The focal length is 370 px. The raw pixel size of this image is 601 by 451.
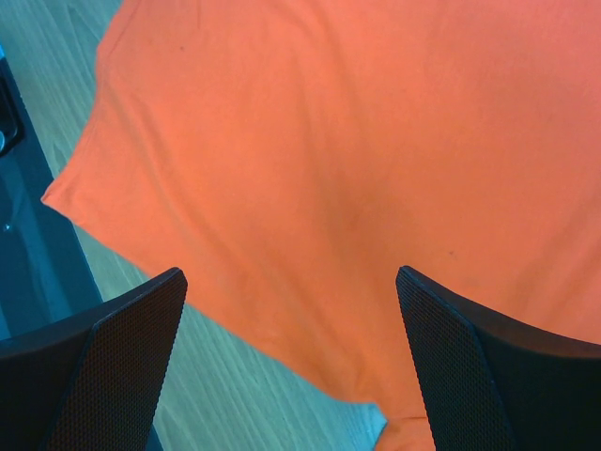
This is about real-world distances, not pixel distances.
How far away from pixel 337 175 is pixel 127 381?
0.714 ft

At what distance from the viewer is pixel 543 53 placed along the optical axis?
0.249m

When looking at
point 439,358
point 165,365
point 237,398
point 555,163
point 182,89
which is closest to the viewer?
point 439,358

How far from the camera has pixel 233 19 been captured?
1.075 feet

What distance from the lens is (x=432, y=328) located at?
110mm

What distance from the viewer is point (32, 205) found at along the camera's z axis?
0.391m

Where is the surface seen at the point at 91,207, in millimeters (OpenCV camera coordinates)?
(-209, -21, 364)

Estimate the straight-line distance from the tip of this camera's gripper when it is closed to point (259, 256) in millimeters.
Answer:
157

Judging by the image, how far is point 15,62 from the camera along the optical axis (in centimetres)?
41.5

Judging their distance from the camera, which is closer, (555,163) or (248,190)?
(555,163)

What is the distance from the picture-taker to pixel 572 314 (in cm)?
23.4

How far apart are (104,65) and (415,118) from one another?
0.314m

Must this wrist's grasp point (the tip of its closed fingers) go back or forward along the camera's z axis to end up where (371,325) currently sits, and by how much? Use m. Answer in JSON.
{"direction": "forward", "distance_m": 0.123}

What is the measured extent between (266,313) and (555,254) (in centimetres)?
20.9

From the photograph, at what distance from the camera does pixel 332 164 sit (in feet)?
0.950

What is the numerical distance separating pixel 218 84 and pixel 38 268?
267 millimetres

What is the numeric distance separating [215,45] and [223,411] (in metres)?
0.317

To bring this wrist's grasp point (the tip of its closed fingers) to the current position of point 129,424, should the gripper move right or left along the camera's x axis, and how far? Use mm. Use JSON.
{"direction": "left", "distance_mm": 43}

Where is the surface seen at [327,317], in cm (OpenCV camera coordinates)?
(1.9, 6.8, 28.3)

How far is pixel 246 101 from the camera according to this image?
1.042ft

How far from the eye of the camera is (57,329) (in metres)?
0.087

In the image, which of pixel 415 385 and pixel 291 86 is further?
pixel 291 86

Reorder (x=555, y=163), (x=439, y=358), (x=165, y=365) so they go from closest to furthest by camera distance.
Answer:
1. (x=439, y=358)
2. (x=165, y=365)
3. (x=555, y=163)

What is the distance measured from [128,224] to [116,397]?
0.282 meters

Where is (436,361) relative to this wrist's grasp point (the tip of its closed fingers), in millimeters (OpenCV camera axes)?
(44, 19, -42)

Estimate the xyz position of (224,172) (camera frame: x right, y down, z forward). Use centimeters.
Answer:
(-6.7, -4.8, 32.0)

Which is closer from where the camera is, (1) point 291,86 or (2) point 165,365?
(2) point 165,365
